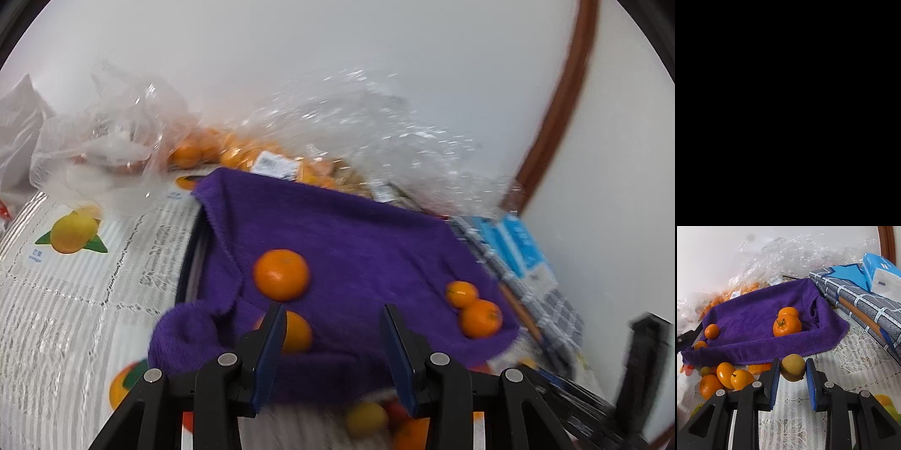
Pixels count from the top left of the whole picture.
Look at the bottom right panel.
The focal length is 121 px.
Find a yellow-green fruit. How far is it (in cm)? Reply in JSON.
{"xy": [793, 367], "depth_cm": 10.7}
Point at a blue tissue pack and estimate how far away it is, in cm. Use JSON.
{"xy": [887, 278], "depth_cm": 15.6}
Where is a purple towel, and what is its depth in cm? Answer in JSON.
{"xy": [759, 315], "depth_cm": 27.3}
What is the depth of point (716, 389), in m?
0.130
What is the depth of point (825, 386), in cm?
7.6
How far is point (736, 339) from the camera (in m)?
0.228
